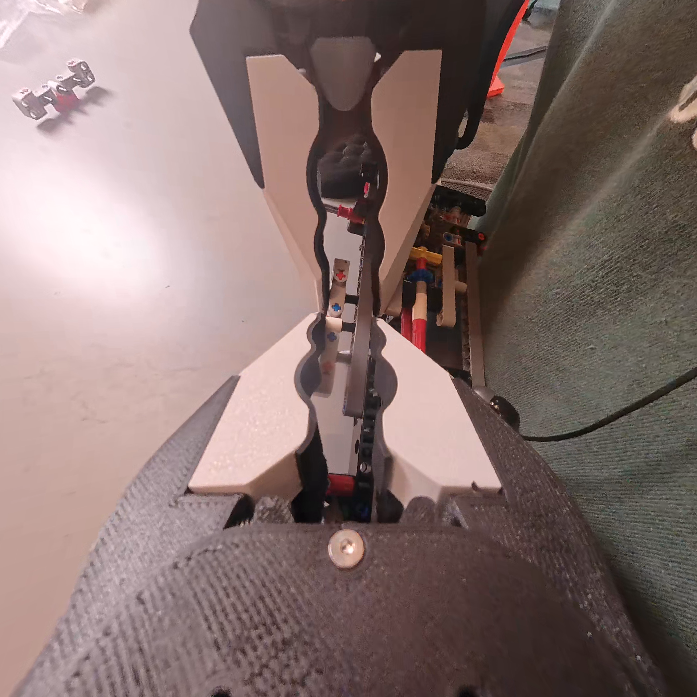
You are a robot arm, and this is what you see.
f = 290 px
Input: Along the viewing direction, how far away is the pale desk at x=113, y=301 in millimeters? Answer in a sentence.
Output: The pale desk at x=113, y=301 sits about 194 mm away.
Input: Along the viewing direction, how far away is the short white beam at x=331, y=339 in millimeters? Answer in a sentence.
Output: The short white beam at x=331, y=339 sits about 142 mm away.
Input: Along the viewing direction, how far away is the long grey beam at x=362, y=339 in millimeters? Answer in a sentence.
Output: The long grey beam at x=362, y=339 sits about 143 mm away.
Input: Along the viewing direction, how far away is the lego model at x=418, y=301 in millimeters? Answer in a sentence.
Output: The lego model at x=418, y=301 sits about 157 mm away.
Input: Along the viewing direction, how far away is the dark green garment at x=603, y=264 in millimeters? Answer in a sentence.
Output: The dark green garment at x=603, y=264 sits about 91 mm away.
